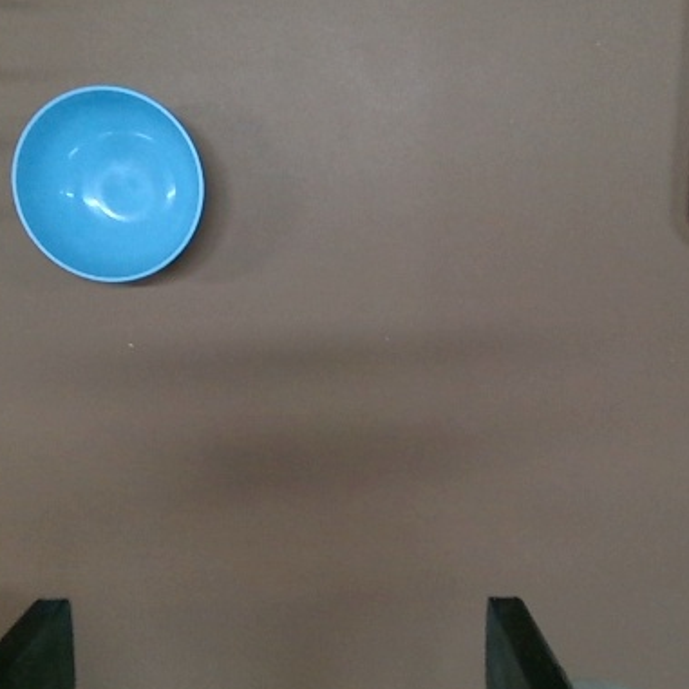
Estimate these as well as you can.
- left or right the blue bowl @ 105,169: left
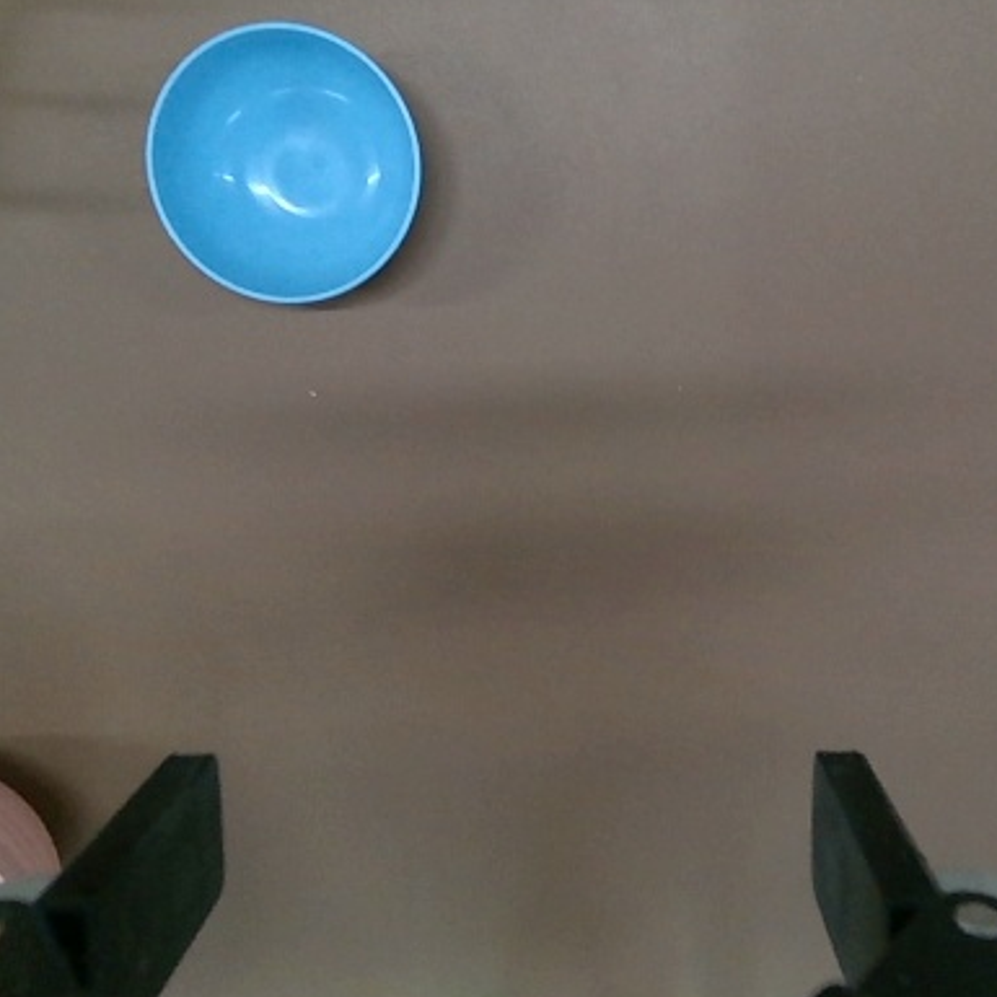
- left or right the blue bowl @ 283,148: left
